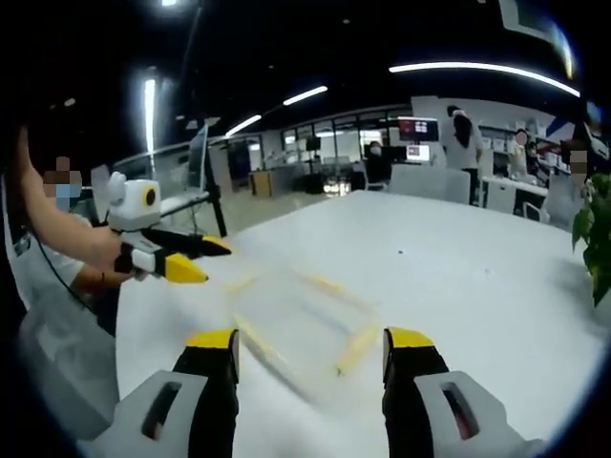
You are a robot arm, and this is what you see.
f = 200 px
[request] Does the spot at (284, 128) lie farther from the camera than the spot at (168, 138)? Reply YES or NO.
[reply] YES
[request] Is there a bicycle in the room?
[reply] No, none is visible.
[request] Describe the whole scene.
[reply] A wide-angle view shows a white table in an office, with a blurry, clear object with yellowish edges on it. A gripper with yellow-tipped jaws is at the bottom of the view, and another yellow-tipped gripper is held out by a person on the left. Several people, desks and screens are in the background under bright strip lights.
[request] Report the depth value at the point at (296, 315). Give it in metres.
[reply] The camera is 0.29 metres from the point at (296, 315).
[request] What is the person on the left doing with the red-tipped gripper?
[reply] The gripper's tips are yellow, not red, and the person is holding it out over the table.
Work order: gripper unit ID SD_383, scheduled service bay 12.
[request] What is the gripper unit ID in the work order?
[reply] The gripper unit ID is SD_383.
